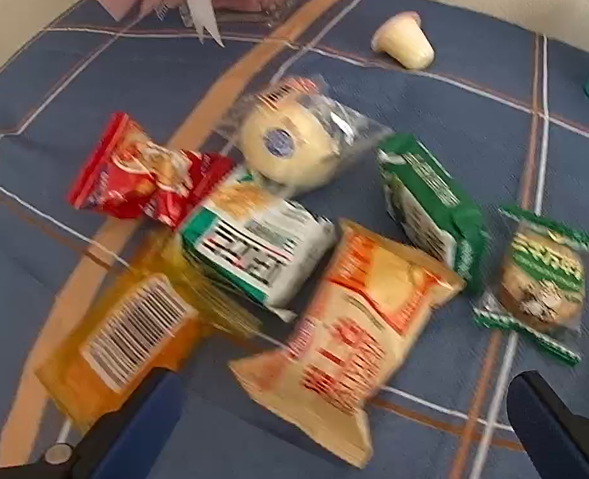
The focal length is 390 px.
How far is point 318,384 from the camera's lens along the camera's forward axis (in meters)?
0.142

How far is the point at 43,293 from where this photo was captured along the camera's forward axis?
0.704 feet

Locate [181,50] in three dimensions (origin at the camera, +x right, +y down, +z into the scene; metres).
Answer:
(-0.113, -0.182, 0.338)

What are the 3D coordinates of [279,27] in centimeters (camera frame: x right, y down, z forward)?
(-1.9, -20.5, 34.1)

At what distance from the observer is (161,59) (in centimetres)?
33.3

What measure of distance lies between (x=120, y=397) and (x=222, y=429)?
5.3 centimetres

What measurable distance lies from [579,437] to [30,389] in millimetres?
257

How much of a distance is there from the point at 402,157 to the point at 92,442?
18.1cm

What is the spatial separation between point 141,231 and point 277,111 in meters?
0.110

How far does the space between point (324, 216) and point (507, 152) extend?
13.7 cm

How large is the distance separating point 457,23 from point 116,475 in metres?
0.430

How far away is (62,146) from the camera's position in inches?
11.27

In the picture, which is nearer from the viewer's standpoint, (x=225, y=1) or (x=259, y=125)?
(x=259, y=125)

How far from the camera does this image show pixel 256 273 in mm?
182

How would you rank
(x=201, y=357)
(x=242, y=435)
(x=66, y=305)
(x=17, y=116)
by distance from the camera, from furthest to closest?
(x=17, y=116), (x=66, y=305), (x=201, y=357), (x=242, y=435)

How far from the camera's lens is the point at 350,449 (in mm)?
138

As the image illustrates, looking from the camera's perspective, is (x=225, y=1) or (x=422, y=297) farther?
(x=225, y=1)

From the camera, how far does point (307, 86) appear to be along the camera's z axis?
0.220 m

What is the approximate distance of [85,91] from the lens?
0.325 meters

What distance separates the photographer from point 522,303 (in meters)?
0.166

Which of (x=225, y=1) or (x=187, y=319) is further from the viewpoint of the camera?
(x=225, y=1)

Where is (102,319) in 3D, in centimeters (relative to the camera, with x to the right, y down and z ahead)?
(-8.2, 3.2, 14.9)

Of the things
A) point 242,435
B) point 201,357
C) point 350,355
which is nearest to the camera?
point 350,355
